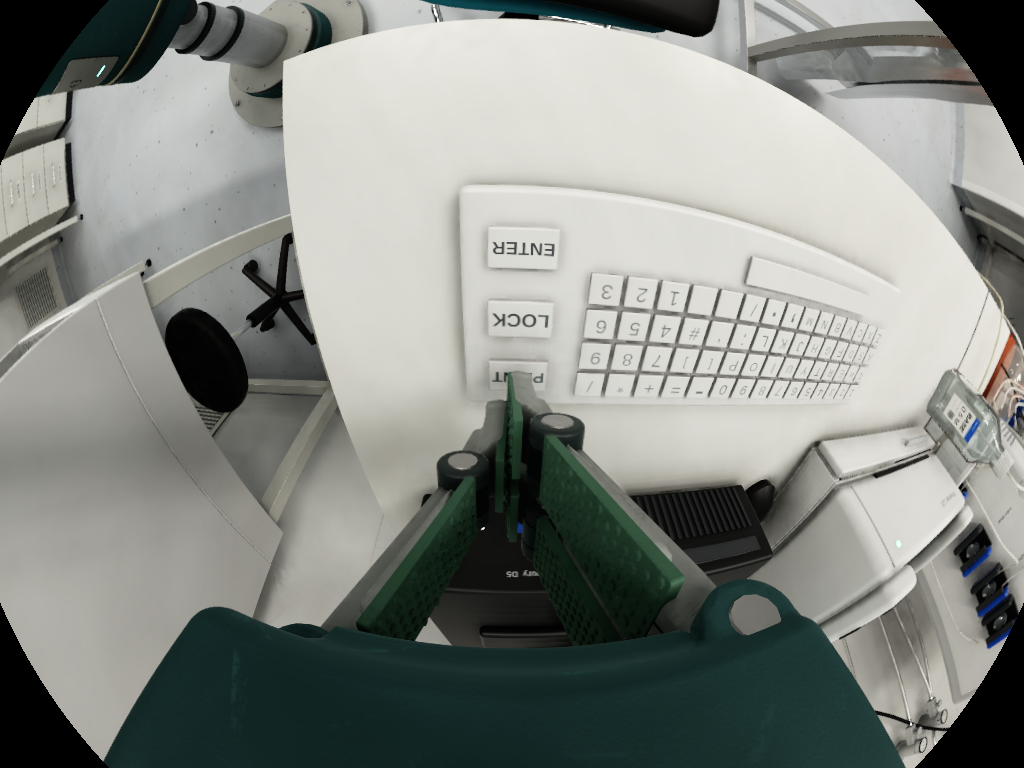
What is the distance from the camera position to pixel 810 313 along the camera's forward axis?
0.17 m

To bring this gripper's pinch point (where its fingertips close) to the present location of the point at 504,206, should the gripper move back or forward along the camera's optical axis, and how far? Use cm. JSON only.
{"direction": "back", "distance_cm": 2.6}

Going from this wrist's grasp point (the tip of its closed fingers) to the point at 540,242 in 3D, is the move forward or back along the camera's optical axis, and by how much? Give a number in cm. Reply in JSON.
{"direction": "back", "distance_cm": 1.9}

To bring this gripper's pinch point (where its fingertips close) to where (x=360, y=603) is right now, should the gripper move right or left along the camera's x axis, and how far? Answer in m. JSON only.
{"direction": "left", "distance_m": 0.031}

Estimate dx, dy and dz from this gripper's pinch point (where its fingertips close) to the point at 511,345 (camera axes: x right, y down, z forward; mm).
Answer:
(2, -50, 21)

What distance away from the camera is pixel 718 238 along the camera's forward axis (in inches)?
5.92

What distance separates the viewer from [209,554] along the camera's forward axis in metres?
0.41

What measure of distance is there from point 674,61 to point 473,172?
0.423 feet

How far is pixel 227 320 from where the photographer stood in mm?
1137

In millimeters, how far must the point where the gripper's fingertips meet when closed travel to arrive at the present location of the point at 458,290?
87

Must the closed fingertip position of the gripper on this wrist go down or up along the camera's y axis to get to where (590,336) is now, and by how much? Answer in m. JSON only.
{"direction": "up", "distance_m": 0.055}

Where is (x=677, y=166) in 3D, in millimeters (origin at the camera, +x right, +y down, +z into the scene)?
(89, -117, 139)

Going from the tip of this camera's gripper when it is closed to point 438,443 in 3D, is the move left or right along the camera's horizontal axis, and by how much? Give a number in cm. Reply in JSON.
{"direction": "left", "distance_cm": 5.6}

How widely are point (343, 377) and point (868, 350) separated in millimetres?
453

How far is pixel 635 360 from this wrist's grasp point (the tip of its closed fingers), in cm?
9.1

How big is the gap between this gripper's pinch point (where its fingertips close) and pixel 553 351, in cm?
5.9

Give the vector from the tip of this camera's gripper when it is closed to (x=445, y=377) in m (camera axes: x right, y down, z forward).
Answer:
(-0.042, -0.032, 0.049)

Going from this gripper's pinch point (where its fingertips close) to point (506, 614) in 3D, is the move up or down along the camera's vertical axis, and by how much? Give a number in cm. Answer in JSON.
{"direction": "down", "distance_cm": 18.0}

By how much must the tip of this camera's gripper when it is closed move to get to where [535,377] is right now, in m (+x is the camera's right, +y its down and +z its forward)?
(0.016, -0.032, 0.029)

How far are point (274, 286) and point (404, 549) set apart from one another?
141.5 centimetres
